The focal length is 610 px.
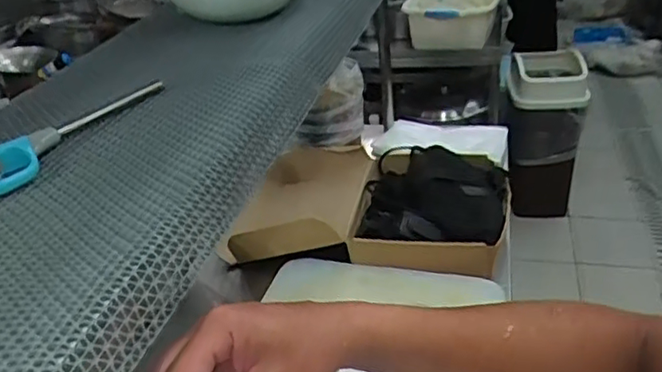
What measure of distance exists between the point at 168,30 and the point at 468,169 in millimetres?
546

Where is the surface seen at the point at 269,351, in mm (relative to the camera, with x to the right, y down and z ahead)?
(-35, 95, 348)

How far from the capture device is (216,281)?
0.995 m

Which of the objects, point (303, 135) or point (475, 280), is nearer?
point (475, 280)

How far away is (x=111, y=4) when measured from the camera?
2.645m

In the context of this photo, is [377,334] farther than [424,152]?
No

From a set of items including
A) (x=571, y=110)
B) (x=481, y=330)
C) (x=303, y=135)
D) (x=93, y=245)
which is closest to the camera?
(x=481, y=330)

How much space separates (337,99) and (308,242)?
313 mm

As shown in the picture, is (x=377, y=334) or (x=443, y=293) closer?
(x=377, y=334)

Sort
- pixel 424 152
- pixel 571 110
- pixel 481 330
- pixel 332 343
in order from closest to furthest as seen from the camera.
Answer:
1. pixel 332 343
2. pixel 481 330
3. pixel 424 152
4. pixel 571 110

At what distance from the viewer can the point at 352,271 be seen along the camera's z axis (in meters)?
0.937

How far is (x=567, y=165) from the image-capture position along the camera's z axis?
7.515 feet

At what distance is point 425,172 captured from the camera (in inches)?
40.65

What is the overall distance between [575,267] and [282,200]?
1265mm

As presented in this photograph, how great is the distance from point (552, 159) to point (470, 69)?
46.0cm

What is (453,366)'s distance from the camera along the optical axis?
40.2 cm

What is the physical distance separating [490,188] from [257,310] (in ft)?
2.349

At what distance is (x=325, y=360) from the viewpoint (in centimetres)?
36.6

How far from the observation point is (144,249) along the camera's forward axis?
2.281ft

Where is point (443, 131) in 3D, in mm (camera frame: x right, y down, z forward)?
(237, -116, 1286)

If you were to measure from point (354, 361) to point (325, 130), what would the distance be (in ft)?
2.692

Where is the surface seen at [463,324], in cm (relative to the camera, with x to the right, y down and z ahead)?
(8.9, 9.3, 41.0)

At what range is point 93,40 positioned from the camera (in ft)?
7.732
